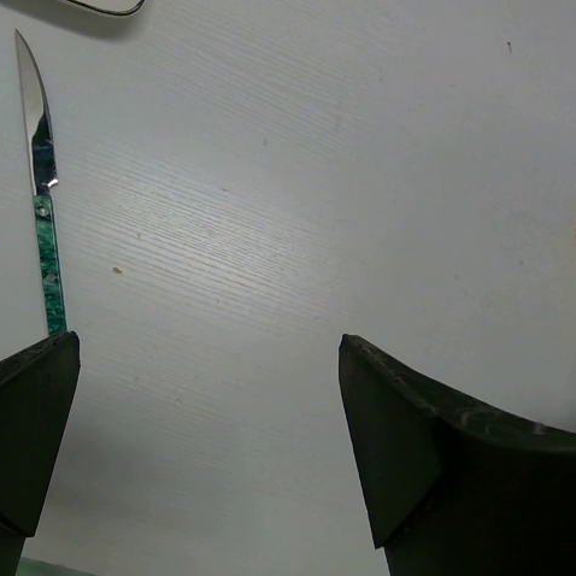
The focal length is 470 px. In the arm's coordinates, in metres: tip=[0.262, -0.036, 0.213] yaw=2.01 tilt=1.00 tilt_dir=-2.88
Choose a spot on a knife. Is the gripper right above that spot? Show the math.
Knife: at (33, 93)
Where the gripper would land: (144, 339)
Error right in the image ≈ -0.084 m
Error up in the image ≈ 0.174 m
Image right, in the arm's axes = (cos(yaw), sin(yaw)) = (cos(2.01), sin(2.01)) = (-0.425, 0.905)
Image up, in the arm's axes = (-sin(yaw), cos(yaw)) = (-0.905, -0.425)
Move = error right × image right + error up × image up = -0.084 × (-0.425, 0.905) + 0.174 × (-0.905, -0.425) = (-0.122, -0.150) m
Goal = tip + move = (0.262, -0.036) + (-0.122, -0.150) = (0.140, -0.186) m
Distance to move = √((-0.122)² + (-0.150)²) = 0.193 m
Lined up (within 0.02 m)? 0.193 ≥ 0.02, so no
